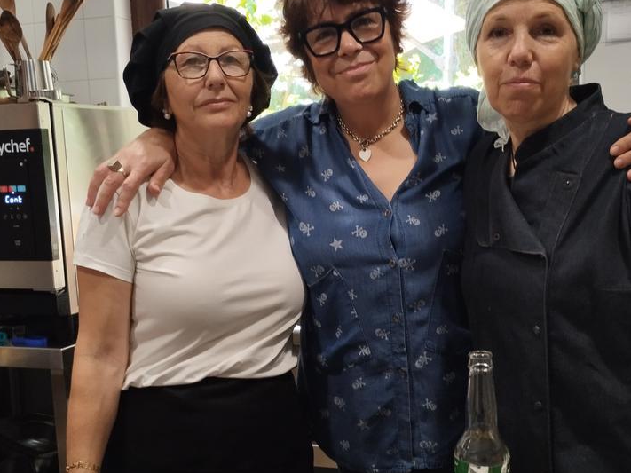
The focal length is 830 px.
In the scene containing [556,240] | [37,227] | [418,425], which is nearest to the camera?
[556,240]

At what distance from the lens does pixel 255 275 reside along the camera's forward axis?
4.63 feet

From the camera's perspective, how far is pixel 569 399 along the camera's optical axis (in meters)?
1.13

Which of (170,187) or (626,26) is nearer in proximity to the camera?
(170,187)

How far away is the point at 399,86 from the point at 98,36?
1.72 metres

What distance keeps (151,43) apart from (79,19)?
165cm

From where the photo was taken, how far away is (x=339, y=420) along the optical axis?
142 centimetres

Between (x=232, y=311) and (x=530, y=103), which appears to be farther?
(x=232, y=311)

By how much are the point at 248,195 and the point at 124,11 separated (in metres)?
1.73

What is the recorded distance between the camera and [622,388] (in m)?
1.10

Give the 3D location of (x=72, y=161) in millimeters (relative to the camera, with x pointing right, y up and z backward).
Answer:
(-631, 194, -2184)

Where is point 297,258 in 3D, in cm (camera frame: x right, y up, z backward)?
(-3, -4, -145)

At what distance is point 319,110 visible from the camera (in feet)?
5.00

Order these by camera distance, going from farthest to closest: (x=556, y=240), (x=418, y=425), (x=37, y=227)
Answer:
(x=37, y=227), (x=418, y=425), (x=556, y=240)

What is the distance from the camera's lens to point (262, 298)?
1.40 meters

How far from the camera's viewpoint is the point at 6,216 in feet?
7.15

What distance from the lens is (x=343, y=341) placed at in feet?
4.58

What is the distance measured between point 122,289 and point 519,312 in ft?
2.16

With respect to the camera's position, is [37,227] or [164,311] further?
[37,227]

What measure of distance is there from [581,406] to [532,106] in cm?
43

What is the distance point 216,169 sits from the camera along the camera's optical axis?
4.92 ft

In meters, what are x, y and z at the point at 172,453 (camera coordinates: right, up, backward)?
(-0.25, -0.37, -1.41)

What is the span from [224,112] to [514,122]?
1.59ft
